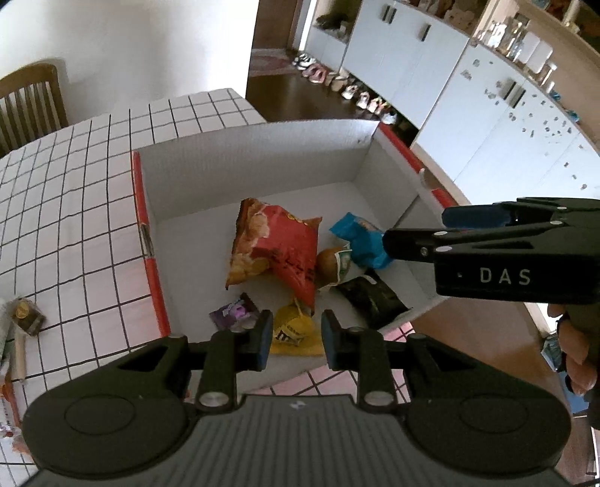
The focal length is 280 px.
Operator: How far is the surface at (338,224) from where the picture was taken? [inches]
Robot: 12.1in.
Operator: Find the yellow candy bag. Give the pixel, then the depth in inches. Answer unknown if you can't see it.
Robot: (294,331), 9.0in
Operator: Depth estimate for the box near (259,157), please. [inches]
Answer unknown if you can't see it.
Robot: 11.2in.
